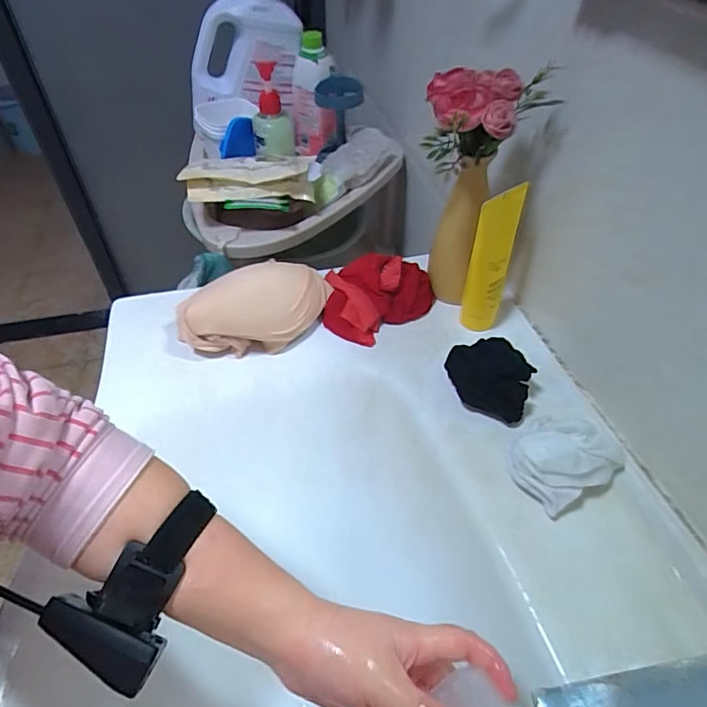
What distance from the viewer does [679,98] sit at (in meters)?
0.319

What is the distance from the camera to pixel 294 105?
833 millimetres

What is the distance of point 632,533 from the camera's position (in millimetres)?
374

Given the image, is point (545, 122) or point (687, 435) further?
point (545, 122)

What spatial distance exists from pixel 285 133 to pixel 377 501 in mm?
533

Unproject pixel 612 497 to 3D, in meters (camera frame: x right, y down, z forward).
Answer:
(0.209, 0.117, 0.399)

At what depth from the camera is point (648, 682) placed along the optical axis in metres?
0.197

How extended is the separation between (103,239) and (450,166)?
1471 millimetres

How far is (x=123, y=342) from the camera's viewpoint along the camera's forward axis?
0.517m

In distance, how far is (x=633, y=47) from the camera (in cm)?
34.4

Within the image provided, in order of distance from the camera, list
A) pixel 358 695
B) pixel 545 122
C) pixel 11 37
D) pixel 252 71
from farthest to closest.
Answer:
1. pixel 11 37
2. pixel 252 71
3. pixel 545 122
4. pixel 358 695

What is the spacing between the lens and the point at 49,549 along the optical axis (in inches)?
10.57

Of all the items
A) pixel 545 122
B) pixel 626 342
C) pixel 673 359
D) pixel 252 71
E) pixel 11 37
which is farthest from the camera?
pixel 11 37

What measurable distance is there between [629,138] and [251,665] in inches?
20.49

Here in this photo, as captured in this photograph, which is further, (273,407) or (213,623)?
(273,407)

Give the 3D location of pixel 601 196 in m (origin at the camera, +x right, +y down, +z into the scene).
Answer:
(0.202, -0.128, 0.398)

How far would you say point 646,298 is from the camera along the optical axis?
0.364 meters

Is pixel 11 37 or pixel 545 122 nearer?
pixel 545 122

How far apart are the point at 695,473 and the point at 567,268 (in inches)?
7.98

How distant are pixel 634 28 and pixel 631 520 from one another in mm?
358

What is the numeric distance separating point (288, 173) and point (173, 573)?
1.675ft

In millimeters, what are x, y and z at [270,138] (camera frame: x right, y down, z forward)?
(-122, -315, 709)

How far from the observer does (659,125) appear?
339mm
